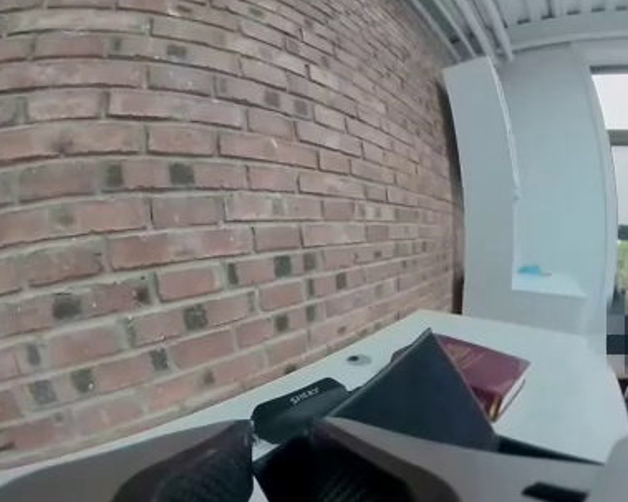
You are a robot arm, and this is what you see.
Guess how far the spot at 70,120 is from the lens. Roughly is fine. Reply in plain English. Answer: The depth is 0.24 m.
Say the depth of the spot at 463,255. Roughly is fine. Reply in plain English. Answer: Roughly 1.45 m.
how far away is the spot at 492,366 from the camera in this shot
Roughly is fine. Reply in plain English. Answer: Roughly 0.37 m.
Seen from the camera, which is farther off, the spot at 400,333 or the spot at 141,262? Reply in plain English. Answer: The spot at 400,333, it's more distant.
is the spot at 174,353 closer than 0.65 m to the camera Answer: yes
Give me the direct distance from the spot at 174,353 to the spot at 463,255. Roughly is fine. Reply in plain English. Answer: About 1.59 m apart.
